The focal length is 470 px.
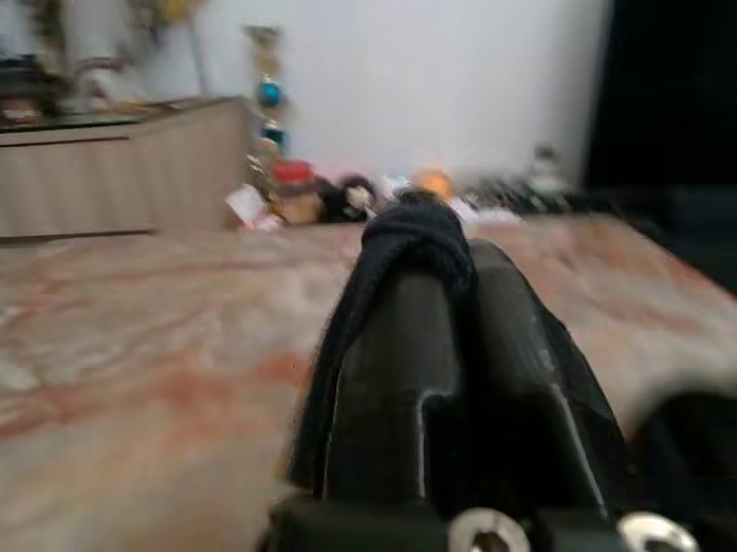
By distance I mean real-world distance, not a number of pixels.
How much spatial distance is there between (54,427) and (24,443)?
1.7cm

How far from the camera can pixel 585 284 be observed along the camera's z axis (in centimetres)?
46.3

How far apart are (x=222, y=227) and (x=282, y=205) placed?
0.187m

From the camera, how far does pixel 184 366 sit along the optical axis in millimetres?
367

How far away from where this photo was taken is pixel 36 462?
11.11 inches

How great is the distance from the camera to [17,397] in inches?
13.46

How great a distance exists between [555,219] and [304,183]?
2.250 ft

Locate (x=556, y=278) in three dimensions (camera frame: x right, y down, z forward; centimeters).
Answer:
(19.3, 0.8, 47.6)

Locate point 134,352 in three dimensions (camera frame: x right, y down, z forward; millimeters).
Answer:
(-195, 68, 386)

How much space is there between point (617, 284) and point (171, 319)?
17.05 inches

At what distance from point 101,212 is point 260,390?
60.6cm

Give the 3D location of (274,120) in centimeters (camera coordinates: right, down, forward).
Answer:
(-25.3, -40.7, 125.6)

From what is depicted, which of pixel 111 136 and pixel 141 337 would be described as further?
pixel 111 136

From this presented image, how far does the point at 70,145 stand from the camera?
74.7cm

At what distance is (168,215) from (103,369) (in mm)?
493

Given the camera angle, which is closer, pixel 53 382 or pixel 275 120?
pixel 53 382

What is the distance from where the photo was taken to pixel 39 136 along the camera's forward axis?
0.747 meters

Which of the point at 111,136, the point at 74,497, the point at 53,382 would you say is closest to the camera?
the point at 74,497

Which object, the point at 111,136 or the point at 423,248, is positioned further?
the point at 111,136

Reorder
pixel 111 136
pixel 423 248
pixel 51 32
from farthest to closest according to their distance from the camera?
pixel 51 32, pixel 111 136, pixel 423 248

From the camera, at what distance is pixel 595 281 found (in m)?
0.467

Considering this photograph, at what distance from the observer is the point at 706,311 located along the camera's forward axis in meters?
0.408

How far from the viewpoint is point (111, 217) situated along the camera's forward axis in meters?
0.779
